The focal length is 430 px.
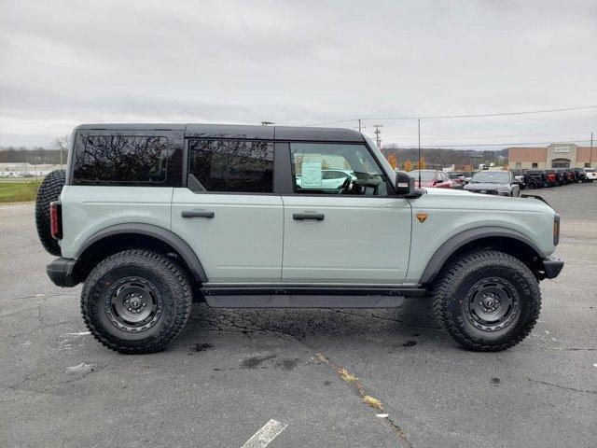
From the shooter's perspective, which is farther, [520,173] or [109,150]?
[520,173]

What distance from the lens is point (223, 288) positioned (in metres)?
3.79

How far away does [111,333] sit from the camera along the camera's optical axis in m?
3.69

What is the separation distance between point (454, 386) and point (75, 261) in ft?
10.7

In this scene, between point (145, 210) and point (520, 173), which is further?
point (520, 173)

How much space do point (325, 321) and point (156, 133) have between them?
2.55 m

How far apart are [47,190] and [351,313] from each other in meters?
3.38

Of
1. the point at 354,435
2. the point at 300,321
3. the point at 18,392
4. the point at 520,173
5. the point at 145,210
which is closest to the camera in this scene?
the point at 354,435

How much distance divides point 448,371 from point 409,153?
21604 mm

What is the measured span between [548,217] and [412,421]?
2323 mm

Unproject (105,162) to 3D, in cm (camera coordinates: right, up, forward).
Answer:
(-169, 54, 376)

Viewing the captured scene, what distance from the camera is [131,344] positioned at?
370cm

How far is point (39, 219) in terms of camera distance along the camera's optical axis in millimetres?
4035

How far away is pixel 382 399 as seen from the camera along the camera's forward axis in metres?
3.02

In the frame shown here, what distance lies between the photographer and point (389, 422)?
275cm

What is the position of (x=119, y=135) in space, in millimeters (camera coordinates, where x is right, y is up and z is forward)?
(-1573, 776, 3773)

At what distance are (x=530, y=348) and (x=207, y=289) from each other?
2974mm

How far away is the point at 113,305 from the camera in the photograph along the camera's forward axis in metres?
3.73

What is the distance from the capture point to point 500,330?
3.81 metres

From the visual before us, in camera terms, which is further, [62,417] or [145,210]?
[145,210]

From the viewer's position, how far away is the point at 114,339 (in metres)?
3.70

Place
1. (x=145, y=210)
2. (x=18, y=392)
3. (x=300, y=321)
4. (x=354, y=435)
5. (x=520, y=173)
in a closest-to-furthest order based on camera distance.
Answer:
(x=354, y=435) → (x=18, y=392) → (x=145, y=210) → (x=300, y=321) → (x=520, y=173)

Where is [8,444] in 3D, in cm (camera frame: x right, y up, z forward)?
(-170, -130, 252)
